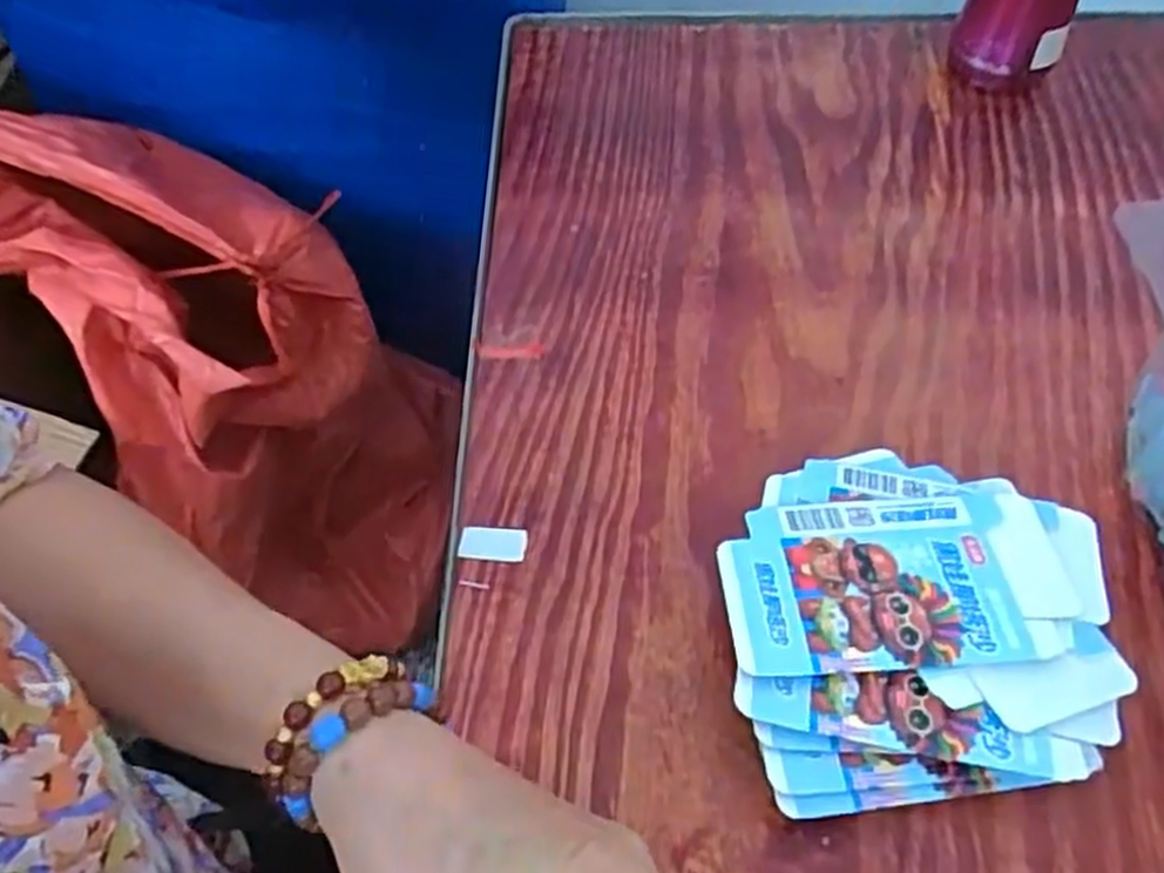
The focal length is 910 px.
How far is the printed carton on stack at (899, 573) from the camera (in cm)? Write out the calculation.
Edge pixels: (724, 596), (1066, 573)
Physical size ≈ 14.8 cm
Apparent size = √((1066 - 724)² + (596 - 573)²) = 343 px
Distance = focal length × physical size / apparent size = 910 × 14.8 / 343 = 39.3 cm
